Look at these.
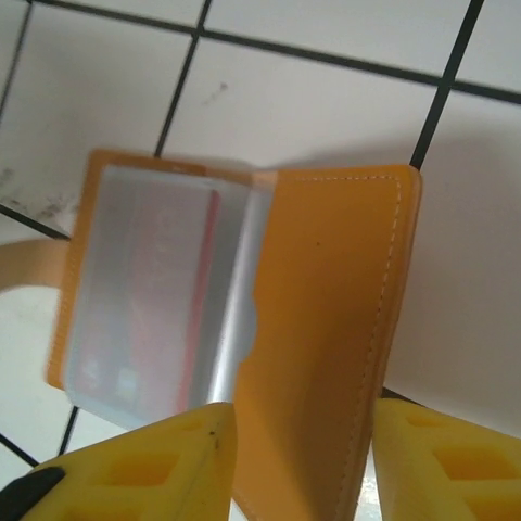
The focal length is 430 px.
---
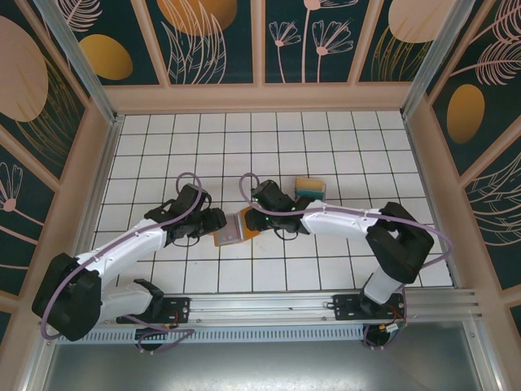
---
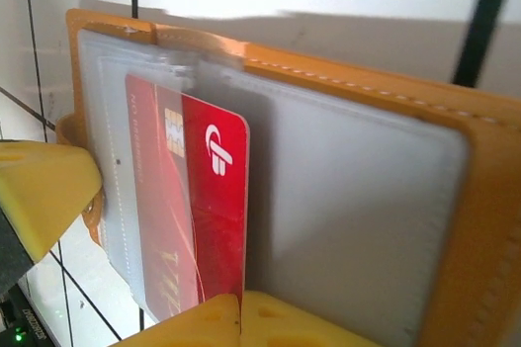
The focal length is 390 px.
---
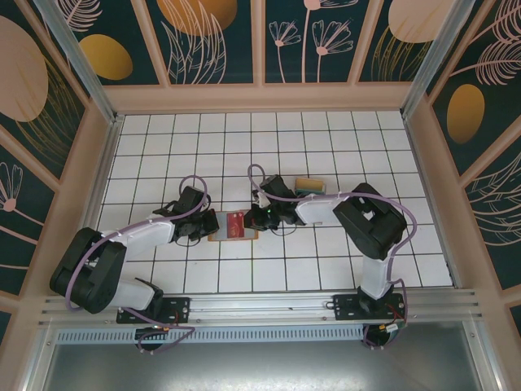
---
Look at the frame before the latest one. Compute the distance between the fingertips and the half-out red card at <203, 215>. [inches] 1.0
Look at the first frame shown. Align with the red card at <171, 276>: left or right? left
